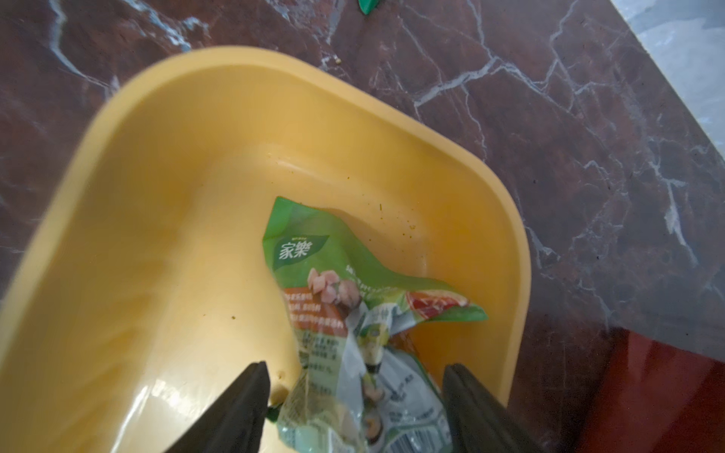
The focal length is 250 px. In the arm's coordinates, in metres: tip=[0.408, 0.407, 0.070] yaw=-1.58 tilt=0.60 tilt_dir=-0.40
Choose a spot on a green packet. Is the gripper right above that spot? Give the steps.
Green packet: pixel (363, 401)
Going straight down, the gripper lands at: (356, 373)
Gap right in the image ≈ 0.001 m
Gap up in the image ≈ -0.006 m
Image right, in the arm's axes = (cos(yaw), sin(yaw)) = (cos(-1.58), sin(-1.58)) = (-0.009, -1.000)
Image up, in the arm's axes = (-sin(yaw), cos(yaw)) = (1.000, -0.009)
Move = gap right × image right + gap up × image up = 0.001 × (-0.009, -1.000) + (-0.006) × (1.000, -0.009) = (-0.006, -0.001) m
Goal = tip + move = (0.408, 0.407) + (-0.006, -0.001) = (0.402, 0.406) m
Distance to move = √((-0.006)² + (-0.001)²) = 0.006 m
Lined up (within 0.02 m)? 0.006 < 0.02, so yes
